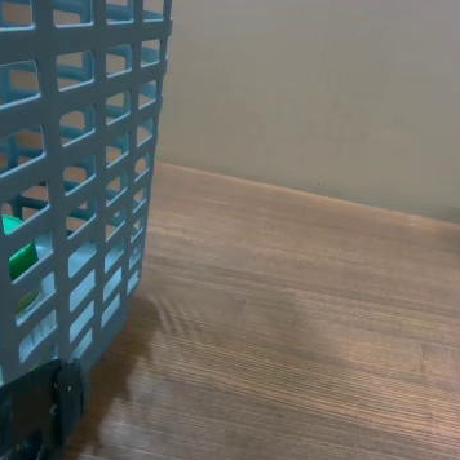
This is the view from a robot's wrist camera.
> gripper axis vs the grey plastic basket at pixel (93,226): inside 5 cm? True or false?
False.
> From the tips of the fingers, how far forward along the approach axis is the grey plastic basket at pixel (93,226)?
4.8 in.
